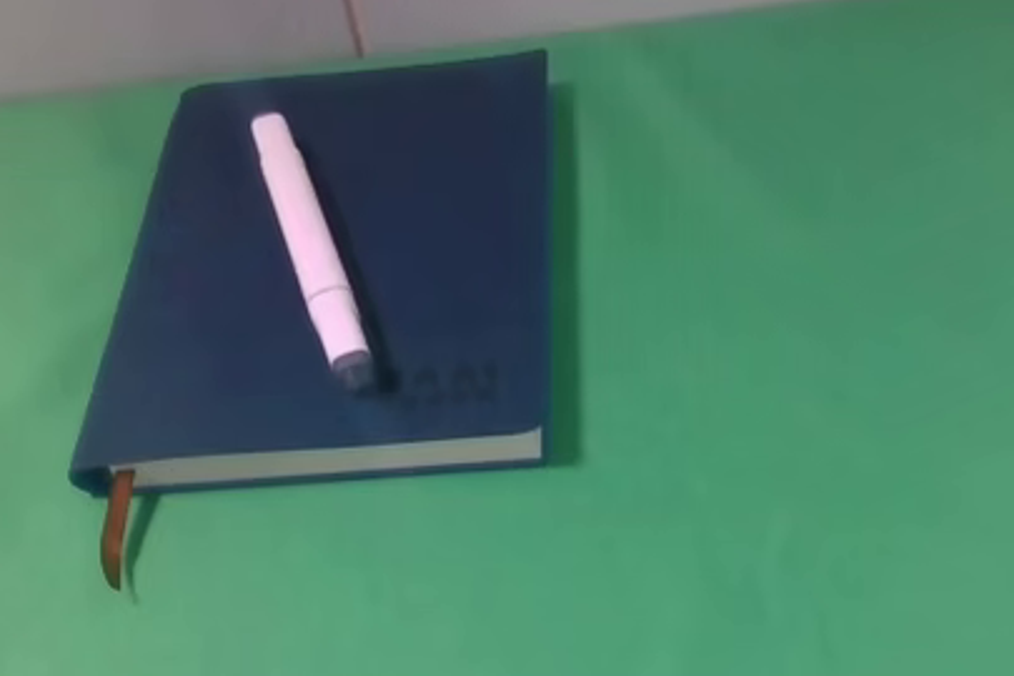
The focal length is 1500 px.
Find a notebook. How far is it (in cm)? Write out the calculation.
Pixel: (451, 224)
Endpoints: (109, 340), (553, 294)
Size in the image = sqrt((553 - 109)**2 + (340 - 294)**2) = 446 px
Real size ~ 15.9 cm
Distance = focal length * real size / size in the image = 1500 * 15.9 / 446 = 53.5 cm
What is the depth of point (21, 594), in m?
0.483
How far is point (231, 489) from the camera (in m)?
0.504
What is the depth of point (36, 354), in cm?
56.3
